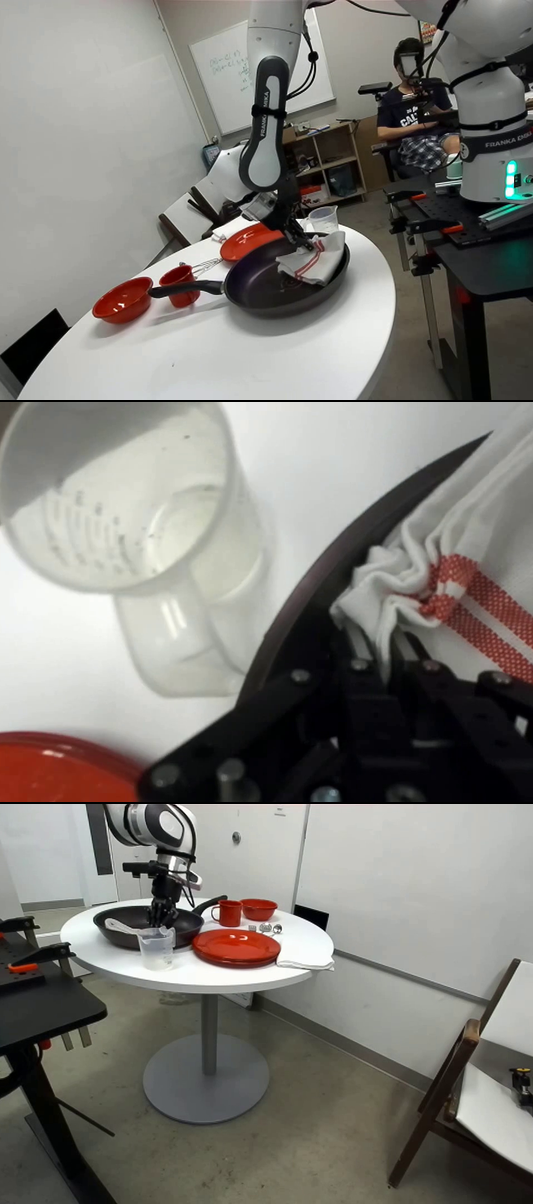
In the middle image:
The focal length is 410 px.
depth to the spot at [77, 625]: 23.8 centimetres
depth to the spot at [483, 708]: 9.8 centimetres
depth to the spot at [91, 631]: 23.5 centimetres
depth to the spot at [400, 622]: 16.0 centimetres
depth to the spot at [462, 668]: 16.8 centimetres
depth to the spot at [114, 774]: 19.5 centimetres
